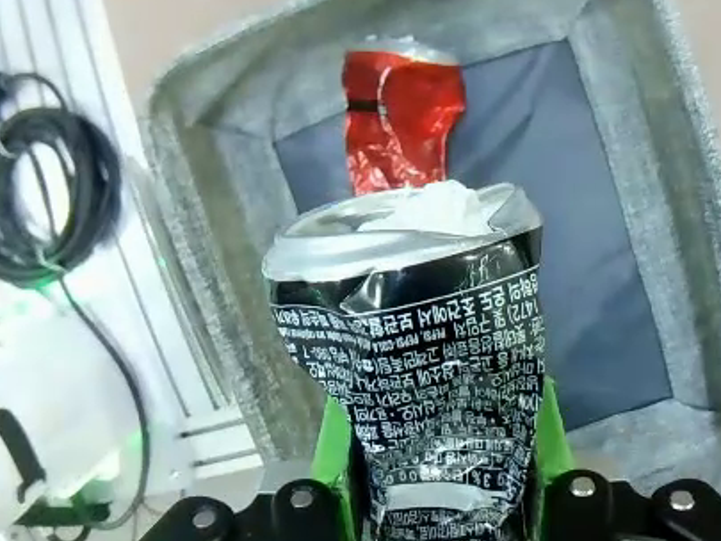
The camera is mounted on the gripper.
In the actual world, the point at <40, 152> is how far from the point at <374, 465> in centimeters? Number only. 48.0
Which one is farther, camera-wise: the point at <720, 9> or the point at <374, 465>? point at <720, 9>
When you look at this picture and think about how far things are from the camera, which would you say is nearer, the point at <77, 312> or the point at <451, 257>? point at <451, 257>
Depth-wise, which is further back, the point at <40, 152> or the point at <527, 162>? point at <40, 152>
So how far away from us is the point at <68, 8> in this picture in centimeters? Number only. 47.9
